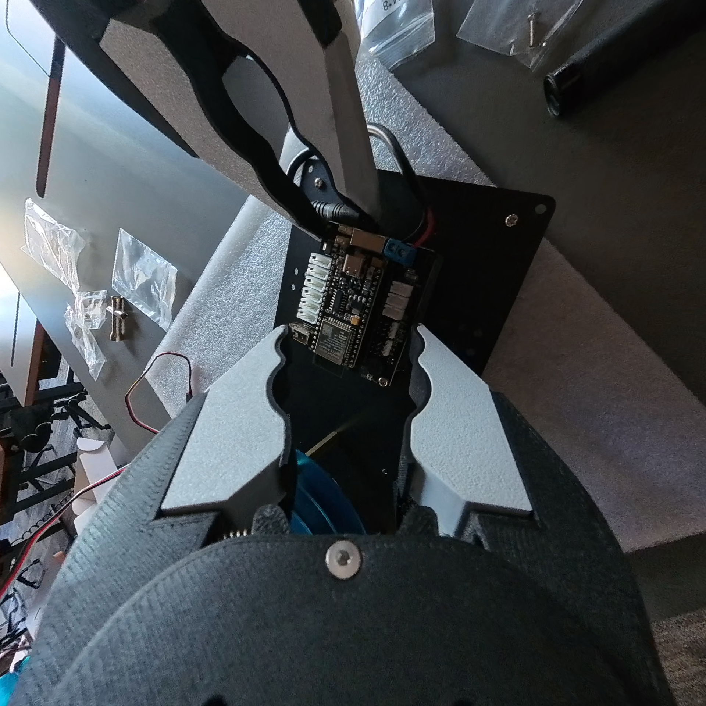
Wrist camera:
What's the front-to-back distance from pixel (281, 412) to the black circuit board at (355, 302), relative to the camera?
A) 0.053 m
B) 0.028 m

A) 0.053 m

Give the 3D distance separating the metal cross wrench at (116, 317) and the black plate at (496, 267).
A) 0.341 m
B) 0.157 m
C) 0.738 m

A) 0.341 m

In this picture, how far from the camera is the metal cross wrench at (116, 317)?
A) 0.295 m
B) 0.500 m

A) 0.295 m

